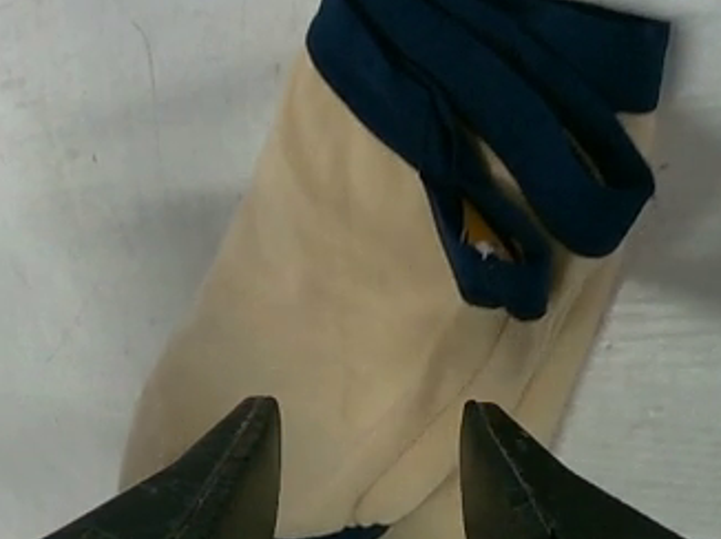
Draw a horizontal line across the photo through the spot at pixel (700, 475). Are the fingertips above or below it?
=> Above.
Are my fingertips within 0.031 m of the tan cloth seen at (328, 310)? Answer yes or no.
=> No.
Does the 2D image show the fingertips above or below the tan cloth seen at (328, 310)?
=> Below.
